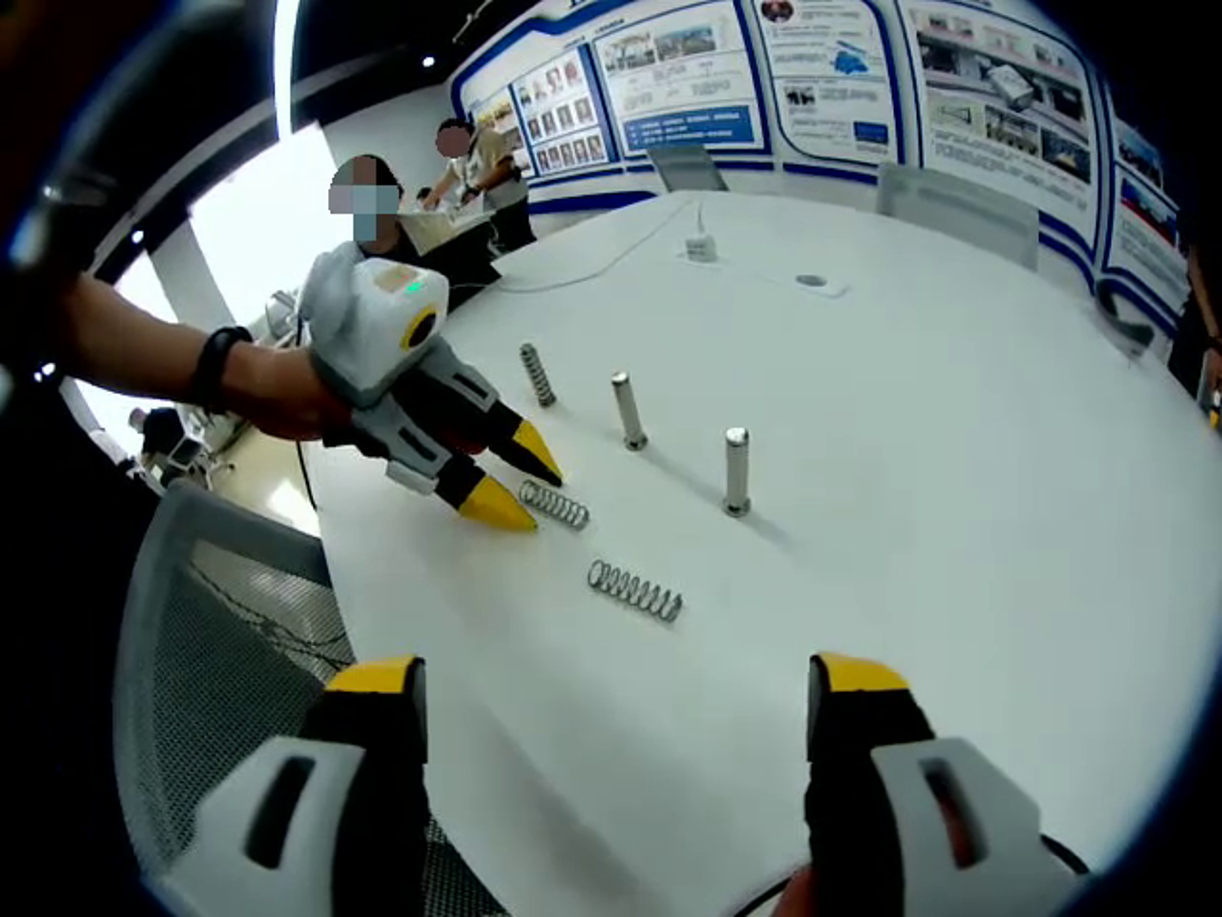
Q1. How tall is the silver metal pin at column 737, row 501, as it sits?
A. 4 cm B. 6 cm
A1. B. 6 cm

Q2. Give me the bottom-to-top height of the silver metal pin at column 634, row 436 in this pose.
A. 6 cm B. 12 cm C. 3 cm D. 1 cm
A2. A. 6 cm

